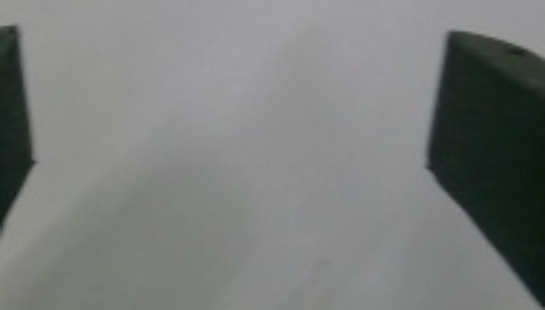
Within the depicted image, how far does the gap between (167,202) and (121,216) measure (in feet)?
0.034

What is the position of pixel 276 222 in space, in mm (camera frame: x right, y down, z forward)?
(0, 14, 140)

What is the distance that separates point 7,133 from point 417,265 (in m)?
0.091

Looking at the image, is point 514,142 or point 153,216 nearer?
point 514,142

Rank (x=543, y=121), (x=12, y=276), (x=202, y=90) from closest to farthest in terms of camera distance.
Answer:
(x=543, y=121), (x=12, y=276), (x=202, y=90)

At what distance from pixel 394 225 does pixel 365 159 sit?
16mm

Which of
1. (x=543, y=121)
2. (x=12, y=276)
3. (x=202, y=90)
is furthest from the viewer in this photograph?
(x=202, y=90)

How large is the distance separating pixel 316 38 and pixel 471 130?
66mm

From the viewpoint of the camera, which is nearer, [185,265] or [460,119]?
[460,119]

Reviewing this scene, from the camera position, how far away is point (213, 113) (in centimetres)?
14.6

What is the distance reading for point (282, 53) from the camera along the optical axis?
0.508 ft

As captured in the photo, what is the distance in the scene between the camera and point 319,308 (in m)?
0.135

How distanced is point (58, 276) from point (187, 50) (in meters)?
0.061

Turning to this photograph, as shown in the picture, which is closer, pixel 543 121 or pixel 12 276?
pixel 543 121

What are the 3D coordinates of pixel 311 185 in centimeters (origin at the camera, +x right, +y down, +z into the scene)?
(0.8, 0.6, 14.4)

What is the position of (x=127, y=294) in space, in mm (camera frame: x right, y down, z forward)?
(-30, 28, 128)

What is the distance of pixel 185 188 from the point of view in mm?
139

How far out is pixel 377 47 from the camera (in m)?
0.160

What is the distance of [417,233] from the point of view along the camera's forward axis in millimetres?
144

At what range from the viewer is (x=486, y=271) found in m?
0.144

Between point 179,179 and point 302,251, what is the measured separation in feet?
0.101

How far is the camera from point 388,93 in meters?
0.156

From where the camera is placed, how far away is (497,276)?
14.4 cm
